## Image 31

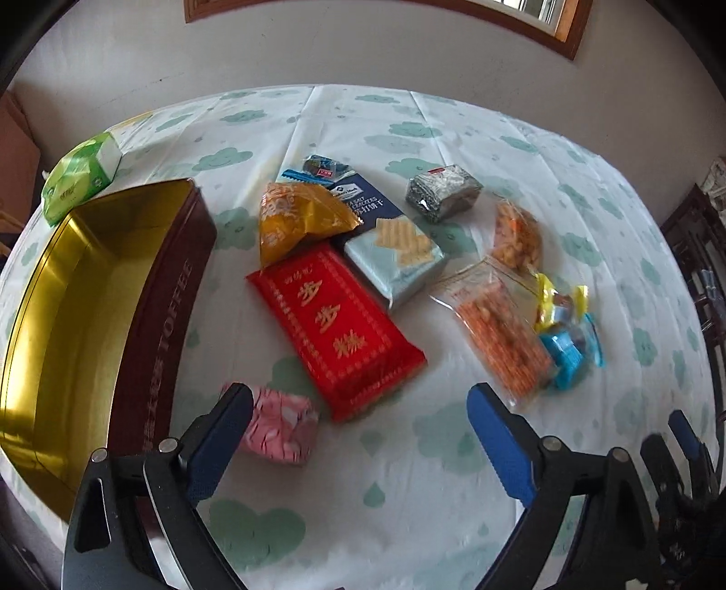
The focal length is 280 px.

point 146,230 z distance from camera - 19.1 cm
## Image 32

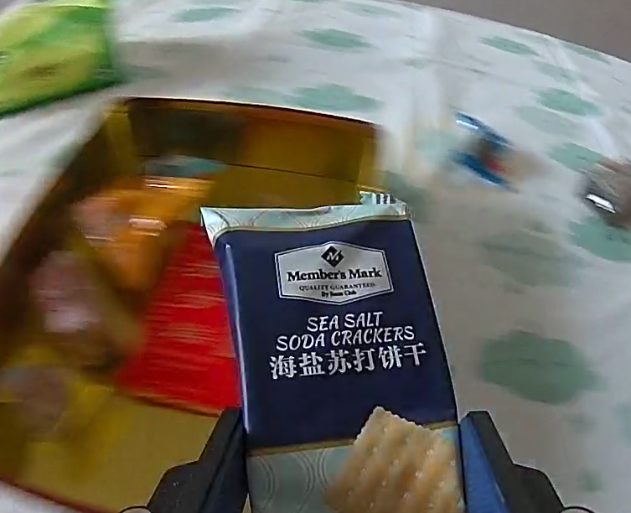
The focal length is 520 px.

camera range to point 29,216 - 24.0 cm
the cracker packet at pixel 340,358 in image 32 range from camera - 11.4 cm
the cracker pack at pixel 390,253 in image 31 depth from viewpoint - 17.6 cm
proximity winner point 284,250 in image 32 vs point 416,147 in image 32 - point 284,250 in image 32
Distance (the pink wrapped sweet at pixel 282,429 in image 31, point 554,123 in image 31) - 146.0 cm
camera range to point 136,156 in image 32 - 33.0 cm
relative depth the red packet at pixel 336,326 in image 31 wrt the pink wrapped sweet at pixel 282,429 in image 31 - 3.8 cm
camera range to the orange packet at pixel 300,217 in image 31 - 16.6 cm
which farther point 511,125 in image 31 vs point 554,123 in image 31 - point 554,123 in image 31
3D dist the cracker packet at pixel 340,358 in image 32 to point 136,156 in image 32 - 26.7 cm
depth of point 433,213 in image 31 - 20.6 cm
